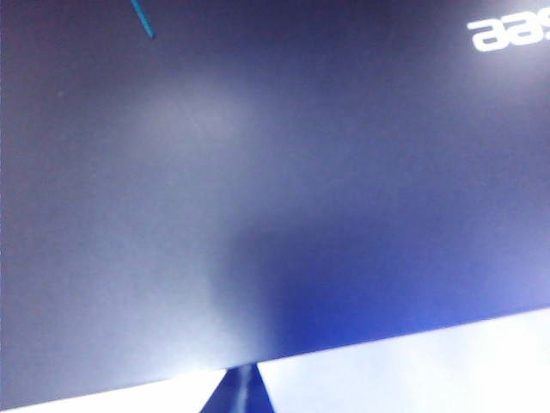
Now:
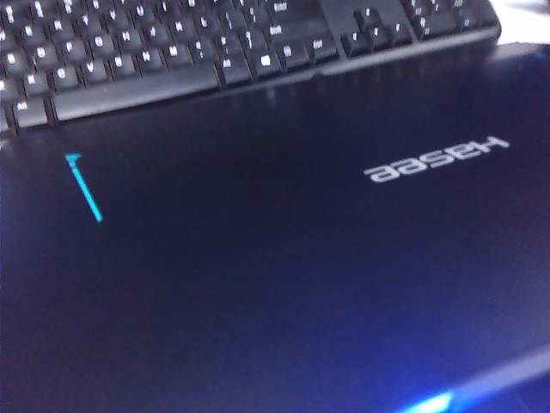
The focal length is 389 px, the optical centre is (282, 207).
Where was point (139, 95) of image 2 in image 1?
out of view
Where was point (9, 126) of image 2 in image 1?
out of view
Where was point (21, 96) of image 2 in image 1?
out of view
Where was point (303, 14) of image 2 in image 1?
out of view
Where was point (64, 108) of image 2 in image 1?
out of view
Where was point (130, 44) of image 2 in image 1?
out of view
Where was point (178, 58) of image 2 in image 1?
out of view
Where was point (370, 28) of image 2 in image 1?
out of view
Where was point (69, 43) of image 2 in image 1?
out of view
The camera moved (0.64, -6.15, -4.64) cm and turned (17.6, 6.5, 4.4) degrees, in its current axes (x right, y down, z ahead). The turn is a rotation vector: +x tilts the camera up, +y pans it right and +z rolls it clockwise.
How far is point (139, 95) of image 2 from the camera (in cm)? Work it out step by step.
In image 1: out of view, so can't triangulate
Estimated depth ~ 26.9 cm
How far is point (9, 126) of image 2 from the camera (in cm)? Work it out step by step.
In image 1: out of view, so can't triangulate
Estimated depth ~ 25.4 cm
